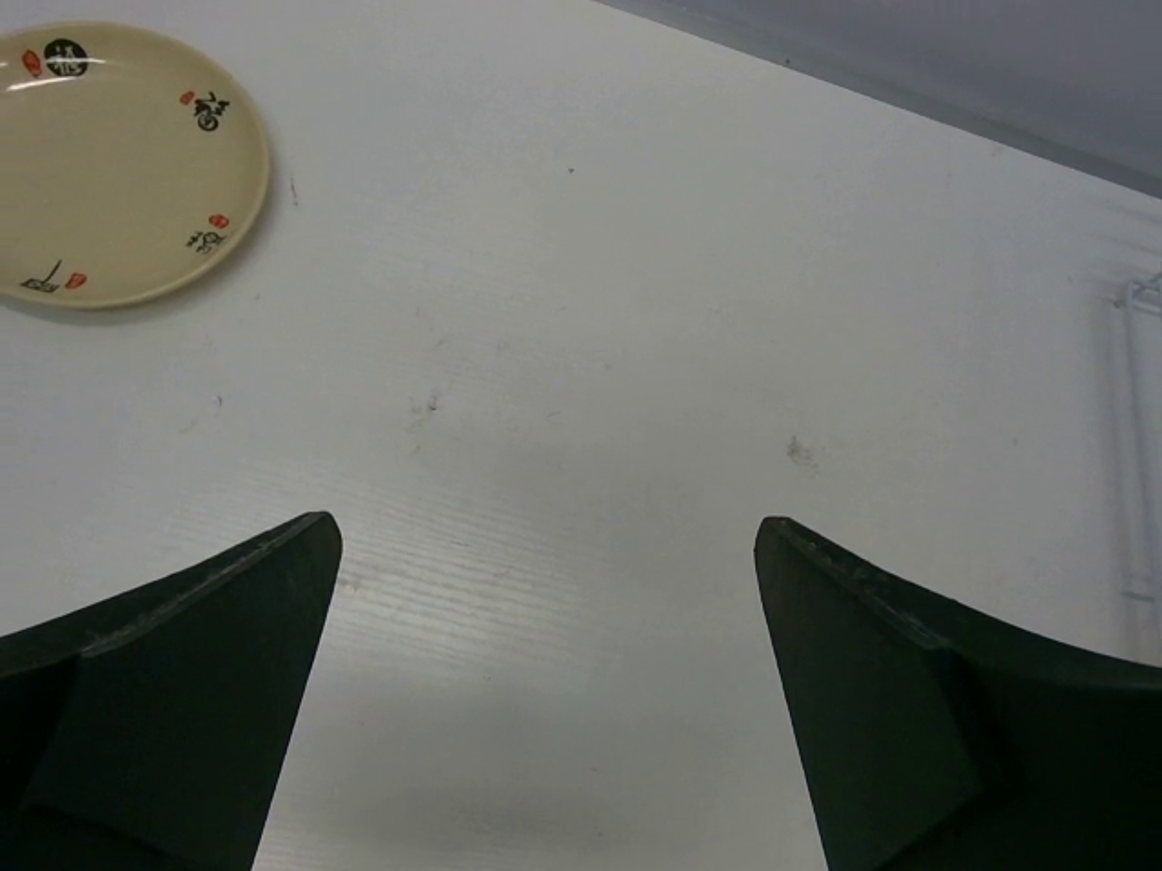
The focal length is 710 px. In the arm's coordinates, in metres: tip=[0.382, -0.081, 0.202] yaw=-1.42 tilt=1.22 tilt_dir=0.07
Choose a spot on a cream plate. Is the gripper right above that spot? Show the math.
Cream plate: at (135, 153)
Where the gripper would land: (465, 613)
Error right in the picture ≈ -0.173 m
Error up in the picture ≈ 0.211 m
Picture right, in the arm's axes = (cos(yaw), sin(yaw)) = (cos(-1.42), sin(-1.42)) = (0.150, -0.989)
Picture up, in the arm's axes = (-sin(yaw), cos(yaw)) = (0.989, 0.150)
Move = error right * picture right + error up * picture up = -0.173 * (0.150, -0.989) + 0.211 * (0.989, 0.150) = (0.183, 0.203) m
Target = tip + move = (0.382, -0.081) + (0.183, 0.203) = (0.565, 0.122) m
Distance to move = sqrt(0.183^2 + 0.203^2) = 0.273 m
Lined up (within 0.02 m)? 0.273 >= 0.02, so no
